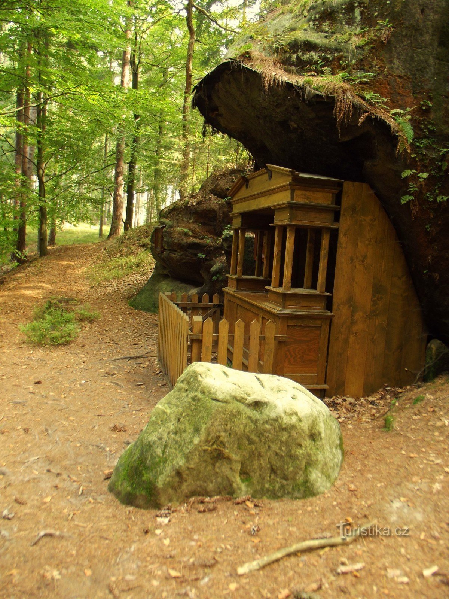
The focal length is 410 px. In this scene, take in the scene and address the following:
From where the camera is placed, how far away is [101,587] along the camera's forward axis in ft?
8.20

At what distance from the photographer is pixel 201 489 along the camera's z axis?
3400 mm

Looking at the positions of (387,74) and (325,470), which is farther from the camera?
(387,74)

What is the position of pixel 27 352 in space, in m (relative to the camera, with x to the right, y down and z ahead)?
(-4.00, 1.07, 8.38)

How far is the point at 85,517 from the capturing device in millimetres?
3271

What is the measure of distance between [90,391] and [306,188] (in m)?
4.57

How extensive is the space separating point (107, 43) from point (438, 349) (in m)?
12.0

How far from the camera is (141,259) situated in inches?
711

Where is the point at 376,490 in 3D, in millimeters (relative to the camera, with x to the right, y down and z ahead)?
(1234, 1550, 3344)

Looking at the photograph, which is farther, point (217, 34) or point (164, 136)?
point (164, 136)

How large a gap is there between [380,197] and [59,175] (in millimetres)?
14852

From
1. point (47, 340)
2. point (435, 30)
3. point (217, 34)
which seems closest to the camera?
point (435, 30)

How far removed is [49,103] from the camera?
19125 millimetres

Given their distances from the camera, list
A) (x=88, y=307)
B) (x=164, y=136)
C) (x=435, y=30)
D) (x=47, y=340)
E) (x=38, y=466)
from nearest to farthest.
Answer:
(x=38, y=466)
(x=435, y=30)
(x=47, y=340)
(x=88, y=307)
(x=164, y=136)

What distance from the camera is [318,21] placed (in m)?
6.39

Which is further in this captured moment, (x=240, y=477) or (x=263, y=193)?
(x=263, y=193)

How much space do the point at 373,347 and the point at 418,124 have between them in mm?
3208

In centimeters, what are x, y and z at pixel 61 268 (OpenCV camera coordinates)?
(-710, -133, 1798)

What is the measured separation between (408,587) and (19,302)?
1237cm

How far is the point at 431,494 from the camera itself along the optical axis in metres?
3.10

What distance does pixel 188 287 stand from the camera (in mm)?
12242

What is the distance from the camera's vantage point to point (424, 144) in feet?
18.5

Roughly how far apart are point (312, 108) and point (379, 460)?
15.4 feet
